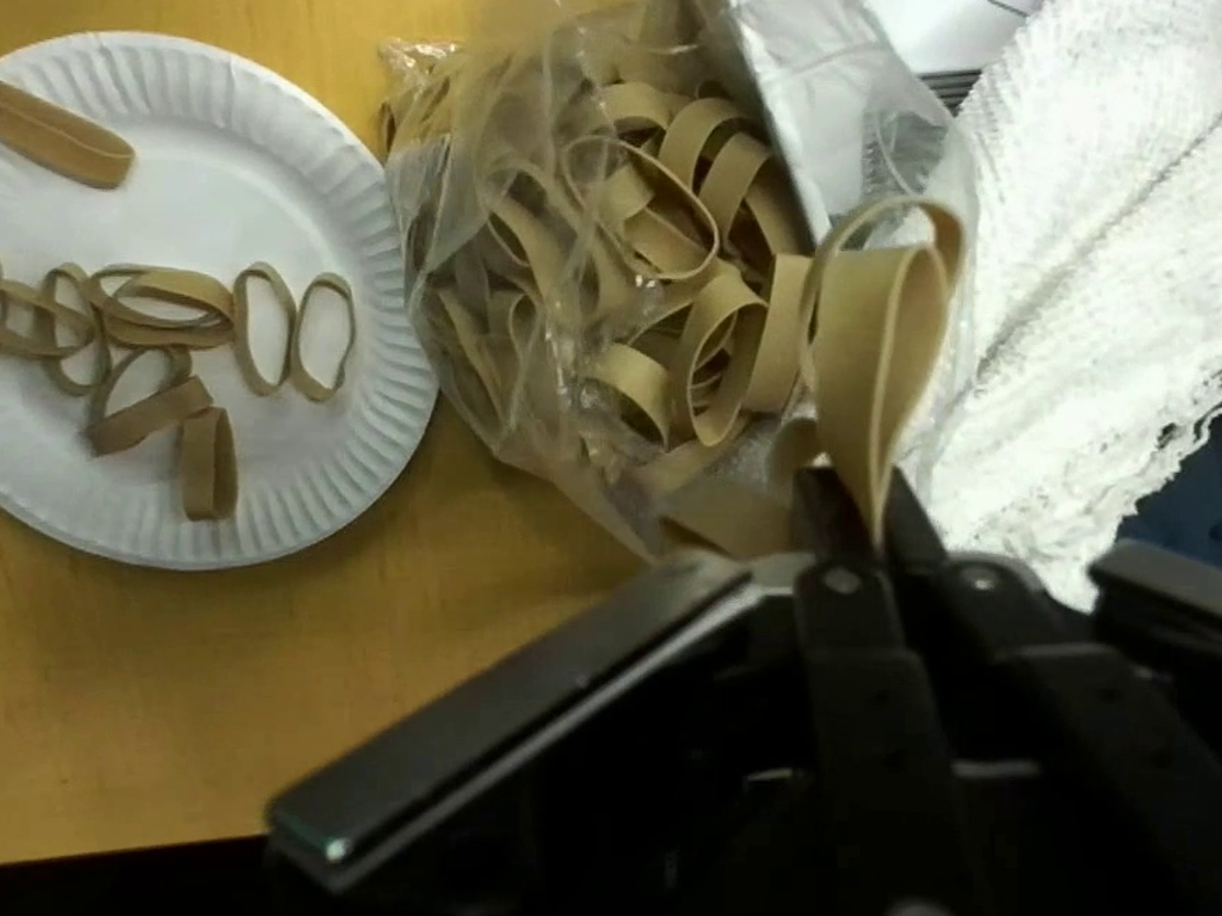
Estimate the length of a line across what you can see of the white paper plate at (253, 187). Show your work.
Real size ≈ 22.6 cm
Edges: (75, 35), (209, 567)
Apparent size = √((209 - 75)² + (567 - 35)²) = 549 px
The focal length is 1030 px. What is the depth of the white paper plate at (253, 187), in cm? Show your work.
Distance = focal length × real size / apparent size = 1030 × 22.6 / 549 = 42.4 cm
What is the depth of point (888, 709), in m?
0.096
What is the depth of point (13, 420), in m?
0.441
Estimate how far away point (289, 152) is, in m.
0.413
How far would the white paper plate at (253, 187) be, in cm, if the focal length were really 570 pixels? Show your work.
Distance = focal length × real size / apparent size = 570 × 22.6 / 549 = 23.5 cm
